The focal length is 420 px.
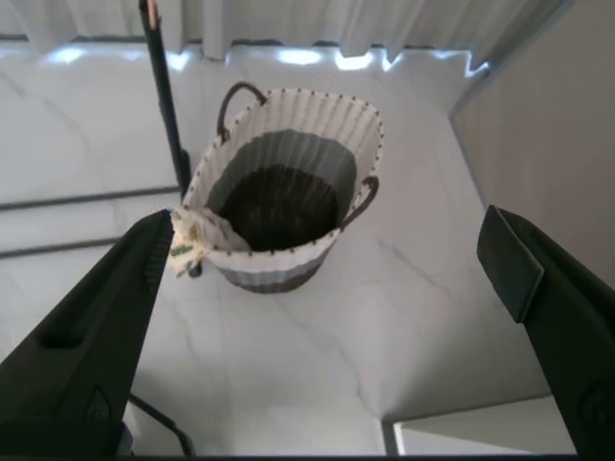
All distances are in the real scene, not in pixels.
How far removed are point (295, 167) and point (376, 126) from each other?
0.302 m

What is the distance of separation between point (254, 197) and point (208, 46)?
22.91 inches

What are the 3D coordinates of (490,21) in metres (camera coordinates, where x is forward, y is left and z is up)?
(1.548, -0.675, 0.775)

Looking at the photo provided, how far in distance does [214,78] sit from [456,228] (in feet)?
3.213

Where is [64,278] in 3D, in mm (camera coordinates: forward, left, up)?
(1112, 662, -131)

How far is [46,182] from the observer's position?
1198mm

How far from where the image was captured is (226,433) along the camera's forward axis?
1073 mm

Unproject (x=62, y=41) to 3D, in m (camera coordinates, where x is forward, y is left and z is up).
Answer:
(1.322, 0.798, 0.615)

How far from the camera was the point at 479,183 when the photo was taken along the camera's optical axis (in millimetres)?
1480

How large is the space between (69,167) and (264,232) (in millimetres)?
620

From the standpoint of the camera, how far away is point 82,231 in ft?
3.835

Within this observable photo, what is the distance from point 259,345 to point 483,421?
60.1 centimetres

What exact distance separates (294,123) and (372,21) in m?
0.664

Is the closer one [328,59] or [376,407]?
[376,407]

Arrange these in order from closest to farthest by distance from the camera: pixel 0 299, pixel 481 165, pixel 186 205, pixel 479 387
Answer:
pixel 186 205 → pixel 0 299 → pixel 479 387 → pixel 481 165

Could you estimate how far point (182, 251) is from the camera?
0.742 metres

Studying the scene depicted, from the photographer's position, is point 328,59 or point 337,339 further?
point 328,59

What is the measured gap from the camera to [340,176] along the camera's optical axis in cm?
115.1

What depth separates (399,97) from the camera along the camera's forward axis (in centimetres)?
157.3

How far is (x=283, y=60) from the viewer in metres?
1.530

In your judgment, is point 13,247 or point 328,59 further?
point 328,59

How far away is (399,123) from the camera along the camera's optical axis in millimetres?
1531

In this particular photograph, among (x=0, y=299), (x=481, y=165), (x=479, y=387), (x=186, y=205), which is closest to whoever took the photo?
(x=186, y=205)
